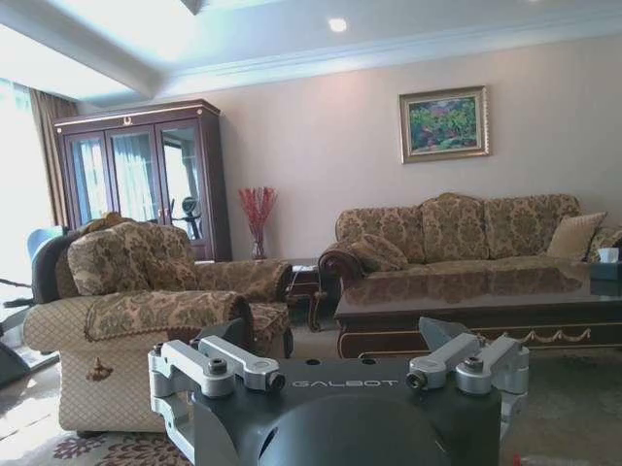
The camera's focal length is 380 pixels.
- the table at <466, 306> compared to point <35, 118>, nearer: the table at <466, 306>
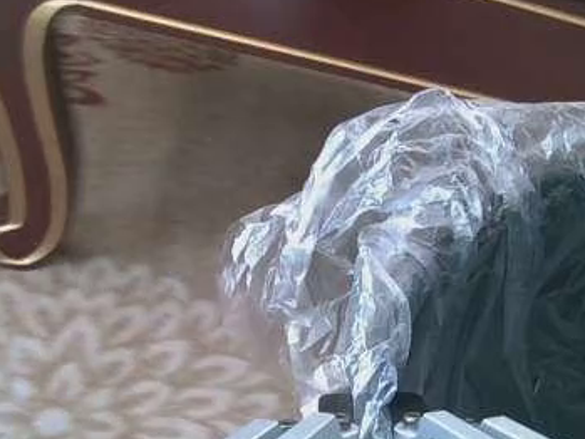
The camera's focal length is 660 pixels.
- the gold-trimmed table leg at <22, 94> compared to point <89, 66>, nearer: the gold-trimmed table leg at <22, 94>
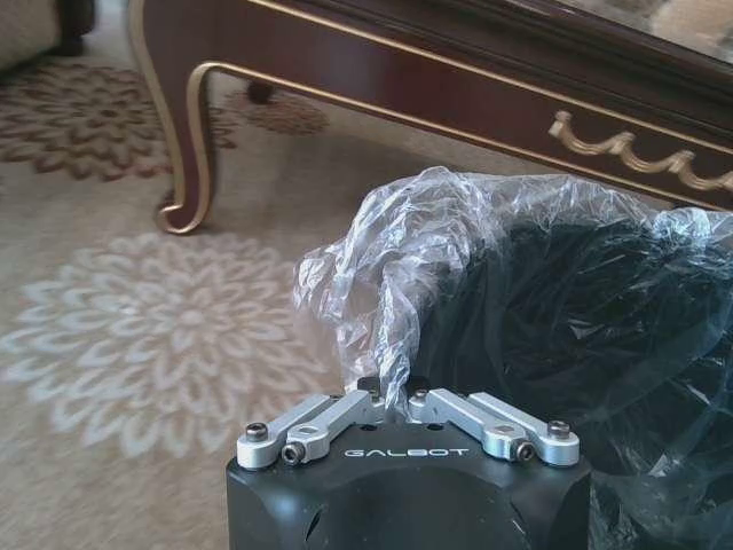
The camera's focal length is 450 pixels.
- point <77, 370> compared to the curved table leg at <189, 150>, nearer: point <77, 370>
